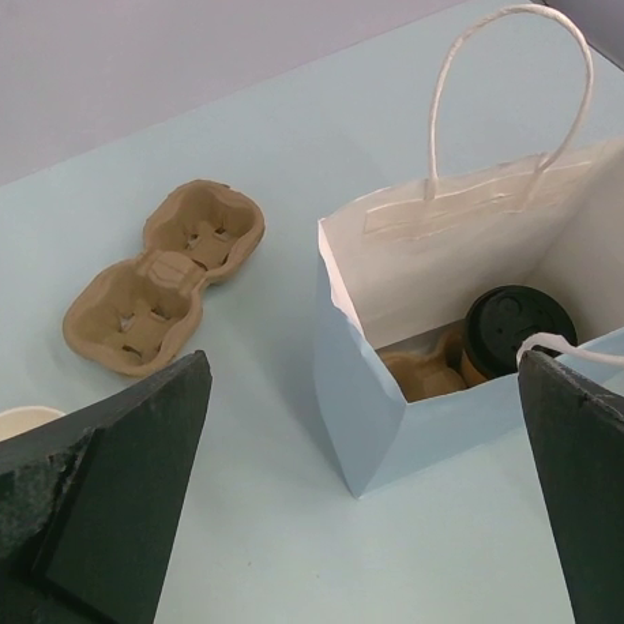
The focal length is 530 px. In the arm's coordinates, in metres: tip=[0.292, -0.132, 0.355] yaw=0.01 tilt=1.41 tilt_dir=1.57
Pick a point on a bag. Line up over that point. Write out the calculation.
Bag: at (376, 421)
Spot straight below the gripper: (334, 530)
Error right in the image ≈ 0.017 m
Error up in the image ≈ 0.028 m
Image right, in the arm's axes = (cos(yaw), sin(yaw)) = (cos(0.01), sin(0.01)) = (1.000, 0.010)
Image up, in the arm's axes = (-sin(yaw), cos(yaw)) = (-0.010, 1.000)
Move = error right · image right + error up · image up = 0.017 · (1.000, 0.010) + 0.028 · (-0.010, 1.000) = (0.017, 0.028) m
Target = tip + move = (0.292, -0.132) + (0.017, 0.028) = (0.309, -0.104) m
Length of the move = √(0.017² + 0.028²) = 0.033 m
Already lined up (within 0.02 m)? 0.033 ≥ 0.02, so no
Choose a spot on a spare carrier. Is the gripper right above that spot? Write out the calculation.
Spare carrier: at (166, 277)
Spot straight below the gripper: (334, 530)
Error right in the image ≈ -0.162 m
Error up in the image ≈ 0.208 m
Image right, in the arm's axes = (cos(yaw), sin(yaw)) = (cos(0.01), sin(0.01)) = (1.000, 0.010)
Image up, in the arm's axes = (-sin(yaw), cos(yaw)) = (-0.010, 1.000)
Move = error right · image right + error up · image up = -0.162 · (1.000, 0.010) + 0.208 · (-0.010, 1.000) = (-0.164, 0.206) m
Target = tip + move = (0.292, -0.132) + (-0.164, 0.206) = (0.128, 0.074) m
Length of the move = √((-0.164)² + 0.206²) = 0.263 m
Lined up (within 0.02 m)? 0.263 ≥ 0.02, so no
